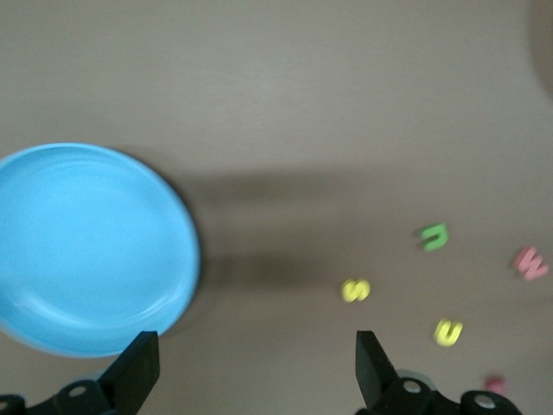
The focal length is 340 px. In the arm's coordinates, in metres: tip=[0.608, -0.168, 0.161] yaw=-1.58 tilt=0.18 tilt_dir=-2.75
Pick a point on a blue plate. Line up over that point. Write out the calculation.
Blue plate: at (100, 246)
Where the gripper would land: (255, 231)
Offset right in the image ≈ -0.146 m
Offset up in the image ≈ -0.006 m
Image right, in the arm's axes = (cos(yaw), sin(yaw)) = (cos(-1.58), sin(-1.58)) = (-0.009, -1.000)
Image up, in the arm's axes = (-sin(yaw), cos(yaw)) = (1.000, -0.009)
Move = offset right * image right + offset up * image up = -0.146 * (-0.009, -1.000) + (-0.006) * (1.000, -0.009) = (-0.005, 0.146) m
Goal = tip + move = (0.608, -0.168) + (-0.005, 0.146) = (0.603, -0.022) m
Length of the move = sqrt((-0.005)^2 + 0.146^2) = 0.146 m
Lined up before moving (within 0.02 m)? 0.146 >= 0.02, so no
